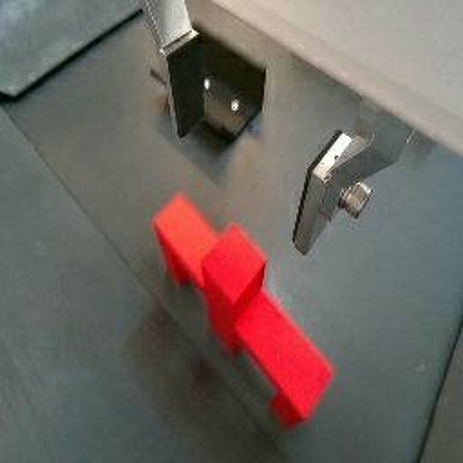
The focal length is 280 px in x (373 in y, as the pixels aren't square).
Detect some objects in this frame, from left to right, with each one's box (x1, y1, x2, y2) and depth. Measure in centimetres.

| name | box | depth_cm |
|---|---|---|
| red plastic block | [152, 194, 219, 289] | 22.5 |
| black metal bracket | [194, 25, 266, 141] | 37.9 |
| red plastic block | [203, 224, 266, 353] | 17.7 |
| red plastic block | [235, 291, 333, 427] | 18.3 |

